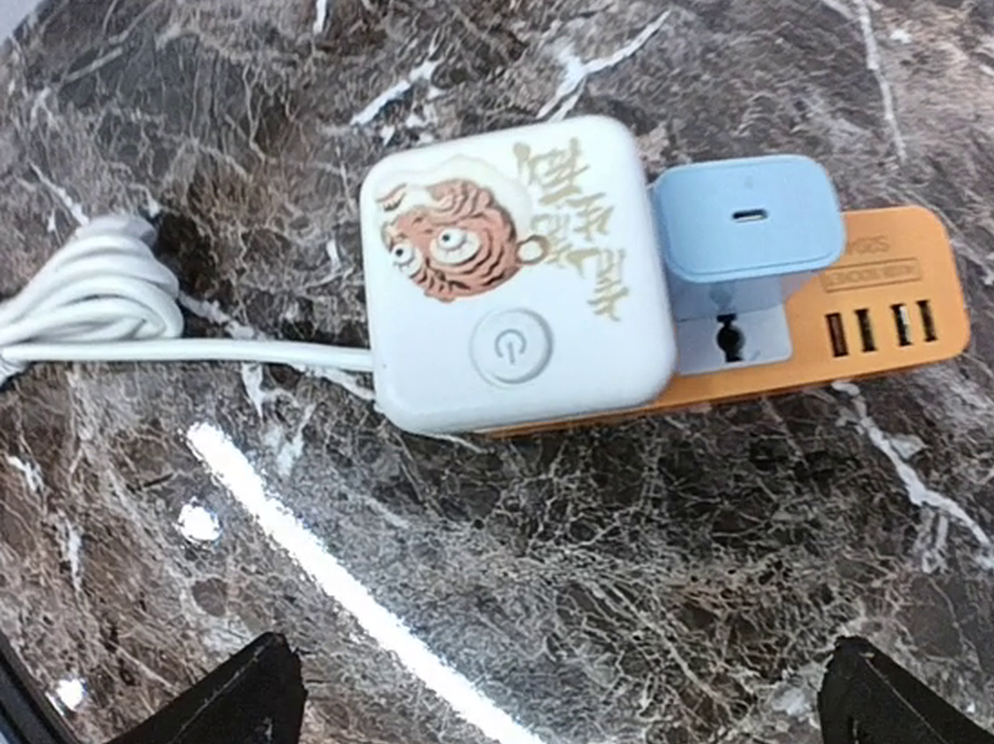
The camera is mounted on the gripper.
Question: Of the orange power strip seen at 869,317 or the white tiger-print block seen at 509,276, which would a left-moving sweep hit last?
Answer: The white tiger-print block.

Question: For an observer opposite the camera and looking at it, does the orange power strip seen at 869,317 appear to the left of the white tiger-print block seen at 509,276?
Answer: Yes.

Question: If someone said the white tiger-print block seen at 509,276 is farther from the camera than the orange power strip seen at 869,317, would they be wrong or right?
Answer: Wrong.

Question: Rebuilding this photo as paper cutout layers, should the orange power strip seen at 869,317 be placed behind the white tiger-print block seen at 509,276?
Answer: Yes.

